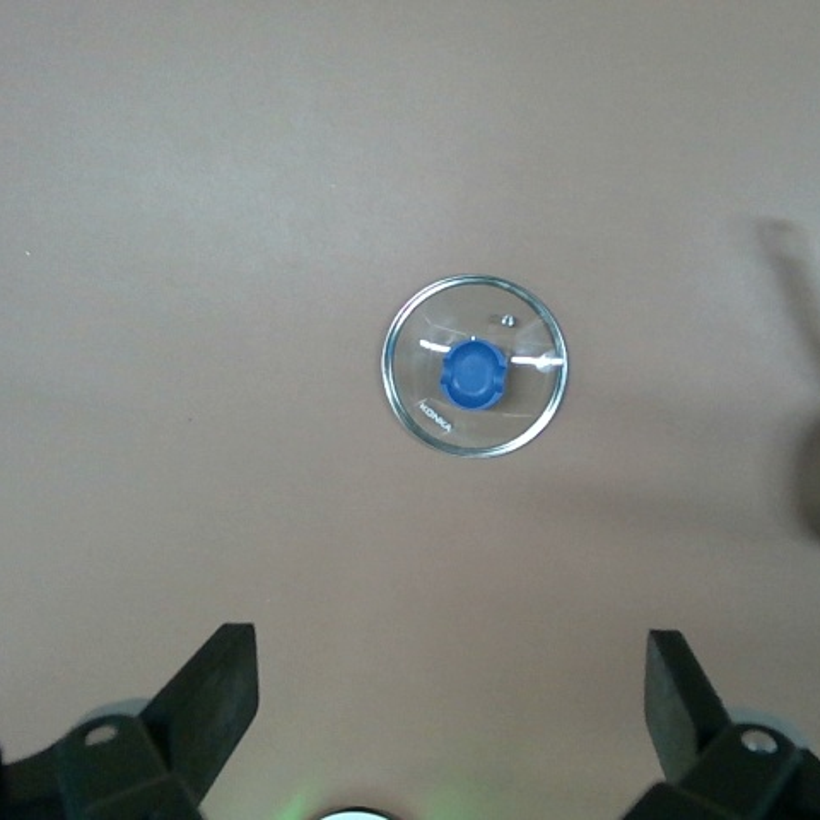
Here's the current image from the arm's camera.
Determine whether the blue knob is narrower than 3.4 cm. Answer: No
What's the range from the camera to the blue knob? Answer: Roughly 57.2 cm
